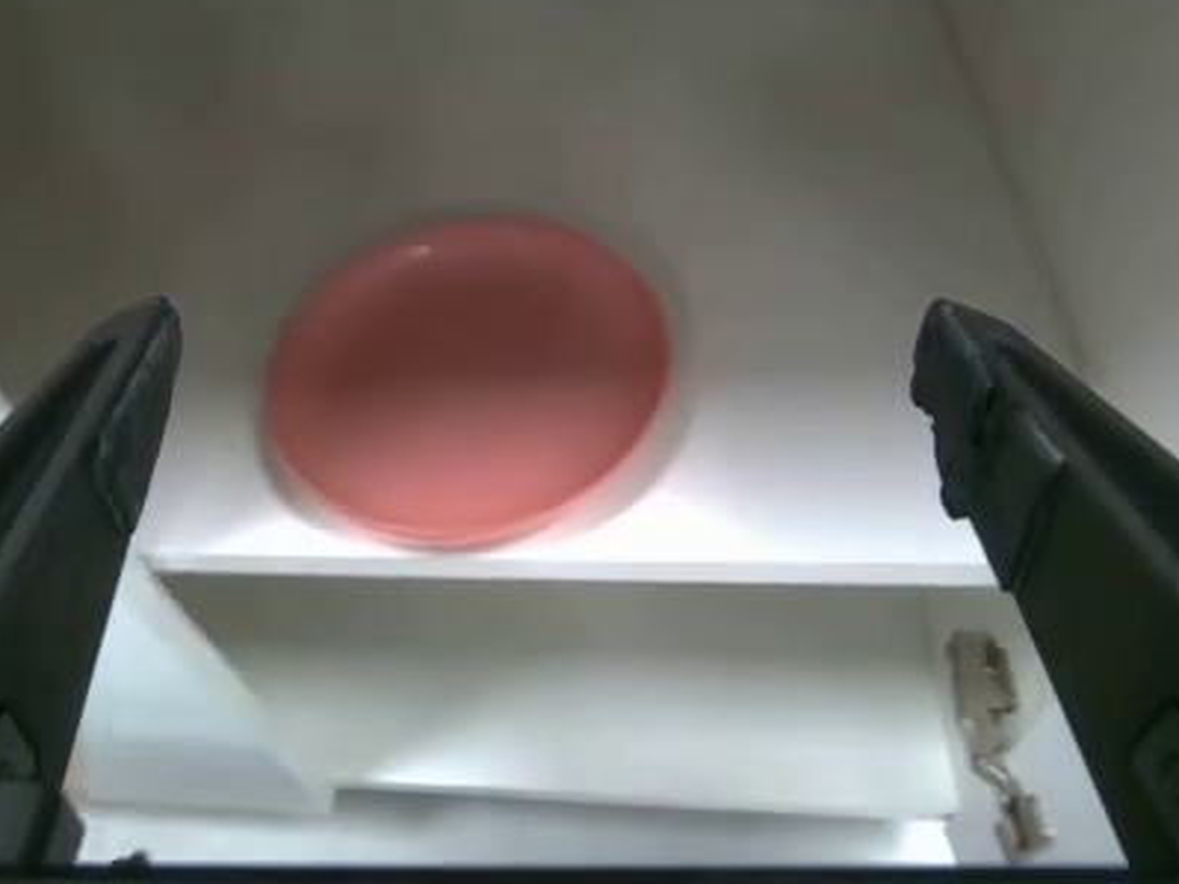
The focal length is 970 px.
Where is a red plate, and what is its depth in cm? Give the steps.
Pixel: (468, 371)
Edges: (317, 500), (619, 258)
Span in pixels = √((619 − 317)² + (500 − 258)²) = 387 px
Physical span ≈ 15.7 cm
Depth = focal length × physical span / span in pixels = 970 × 15.7 / 387 = 39.4 cm
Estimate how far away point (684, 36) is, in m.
0.530
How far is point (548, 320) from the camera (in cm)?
39.9
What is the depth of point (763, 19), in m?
0.529
